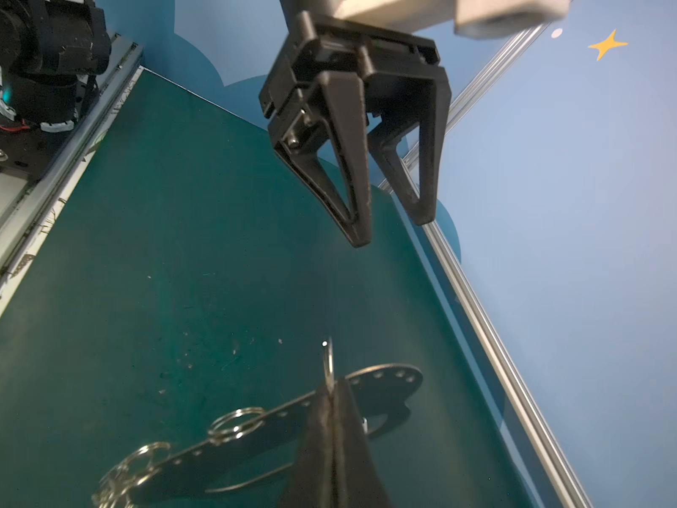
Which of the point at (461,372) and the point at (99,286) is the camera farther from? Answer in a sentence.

Given the point at (461,372) and the point at (99,286), the farther one from the lens is the point at (461,372).

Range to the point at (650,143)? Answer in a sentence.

Looking through the camera, the point at (650,143) is about 0.500 m away.

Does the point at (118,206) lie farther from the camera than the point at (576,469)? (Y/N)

N

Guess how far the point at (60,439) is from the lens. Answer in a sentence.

The distance between the lens and the point at (60,439) is 0.216 m.

